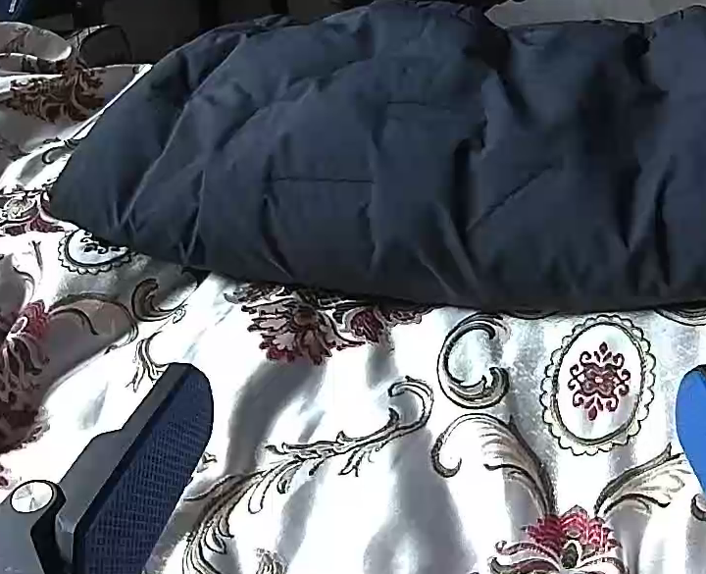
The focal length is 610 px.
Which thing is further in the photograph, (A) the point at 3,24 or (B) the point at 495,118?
(A) the point at 3,24

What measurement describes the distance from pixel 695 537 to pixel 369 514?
6.02 inches

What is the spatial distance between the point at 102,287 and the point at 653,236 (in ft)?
1.177

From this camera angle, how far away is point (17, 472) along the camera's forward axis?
31.0 cm

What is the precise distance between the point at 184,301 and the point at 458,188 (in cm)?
21.4

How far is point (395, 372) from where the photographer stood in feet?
1.157

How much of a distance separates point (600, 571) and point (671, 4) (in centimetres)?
205.0

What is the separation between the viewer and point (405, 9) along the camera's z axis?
44.8 centimetres

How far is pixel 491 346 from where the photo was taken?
34.6cm

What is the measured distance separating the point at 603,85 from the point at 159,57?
185.0cm

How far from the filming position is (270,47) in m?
0.441

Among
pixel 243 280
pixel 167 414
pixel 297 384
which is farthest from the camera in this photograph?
pixel 243 280

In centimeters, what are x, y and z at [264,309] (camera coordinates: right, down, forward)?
(-5.8, 1.5, 39.2)

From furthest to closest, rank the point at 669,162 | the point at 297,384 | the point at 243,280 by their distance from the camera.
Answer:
the point at 243,280 > the point at 297,384 > the point at 669,162

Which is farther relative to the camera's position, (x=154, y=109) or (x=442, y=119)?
(x=154, y=109)

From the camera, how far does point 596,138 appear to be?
0.313 meters

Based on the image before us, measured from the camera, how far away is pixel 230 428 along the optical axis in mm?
327

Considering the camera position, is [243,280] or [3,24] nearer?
[243,280]

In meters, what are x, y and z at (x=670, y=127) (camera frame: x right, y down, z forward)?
(0.186, -0.091, 0.311)

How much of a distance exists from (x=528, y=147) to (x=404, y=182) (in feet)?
0.234

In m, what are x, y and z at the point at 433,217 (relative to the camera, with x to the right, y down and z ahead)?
(0.044, -0.038, 0.325)

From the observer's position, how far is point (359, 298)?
411 millimetres

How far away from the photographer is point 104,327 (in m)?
0.403
